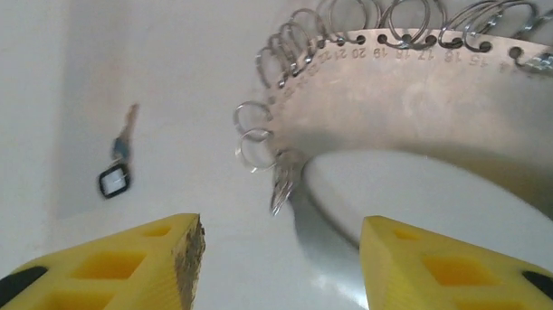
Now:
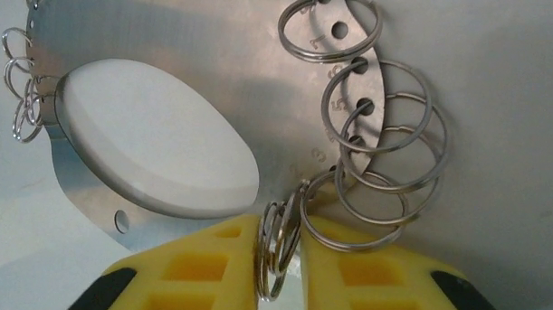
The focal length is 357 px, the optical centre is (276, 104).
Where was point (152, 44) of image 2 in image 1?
[448, 142]
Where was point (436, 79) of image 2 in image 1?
out of view
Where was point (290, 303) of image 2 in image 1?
out of view
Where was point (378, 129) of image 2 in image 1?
out of view
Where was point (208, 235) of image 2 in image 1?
on the gripper
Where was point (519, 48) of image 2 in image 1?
out of view
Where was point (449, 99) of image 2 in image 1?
out of view
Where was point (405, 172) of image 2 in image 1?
out of view
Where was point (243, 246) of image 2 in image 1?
on the gripper
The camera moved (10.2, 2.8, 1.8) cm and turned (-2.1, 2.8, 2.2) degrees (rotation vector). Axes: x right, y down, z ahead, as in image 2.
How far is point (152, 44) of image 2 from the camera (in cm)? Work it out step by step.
Match in image 1: (448, 142)
Lens distortion: small
Without the rotation = (448, 142) rotated by (2.1, -2.8, -2.2) degrees = (428, 122)
Disparity in x = 428 - 152 = 276 px
Pixels from centre = 428 - 276 = 152 px
Depth = (focal length * move right - pixels from centre * move ahead) / disparity = (357 * 10.2 - 152 * 1.8) / 276 = (3641.4 - 273.6) / 276 = 3367.8 / 276 = 12.2 cm
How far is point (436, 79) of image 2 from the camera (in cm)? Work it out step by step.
Match in image 1: out of view, so can't triangulate
Depth by eye ~ 7.5 cm
